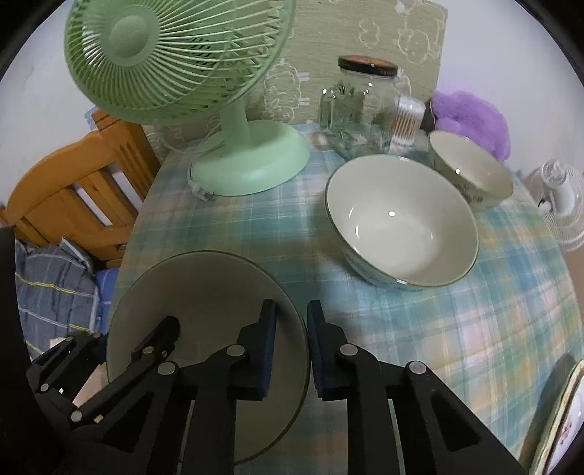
[request] Where along the depth axis is the point at (406, 360), counting from the camera?
(1) 0.15 m
(2) 0.28 m
[reply] 1
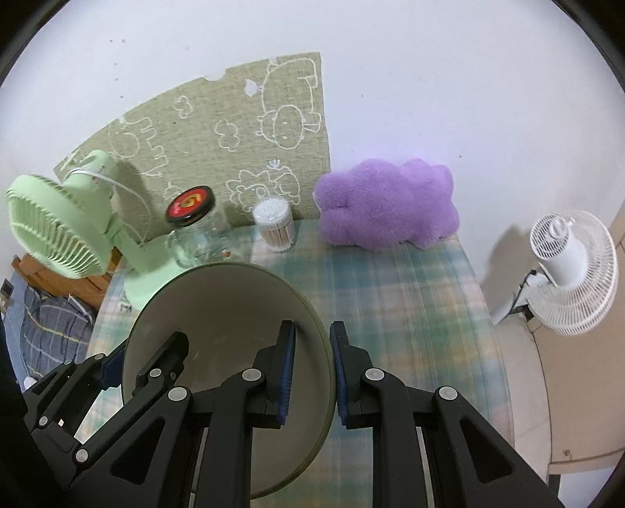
[request] Where along the depth axis is the point at (207, 169), counting from the camera?
(1) 0.12 m
(2) 0.21 m
(3) 0.07 m
(4) 0.35 m
[reply] 4
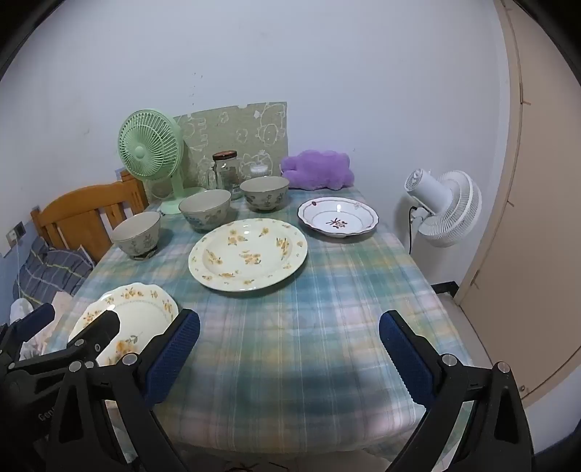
[request] Where along the depth axis is the point at (296, 316), counting from the camera?
(1) 0.30 m
(2) 0.50 m
[reply] 1
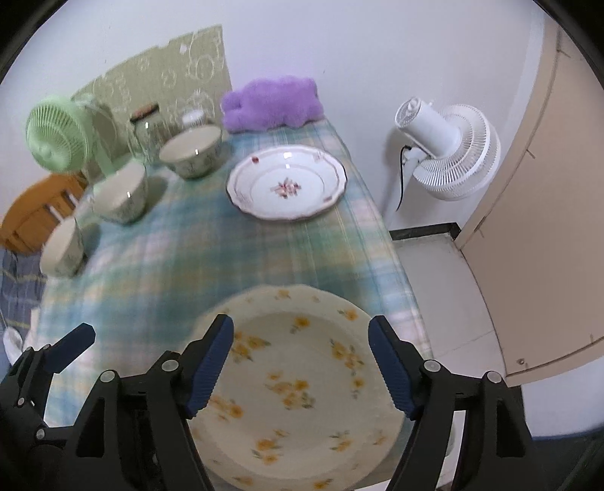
[request] Where along the depth axis is the point at (367, 304), counting from the camera?
(1) 0.25 m
(2) 0.17 m
[reply] 1
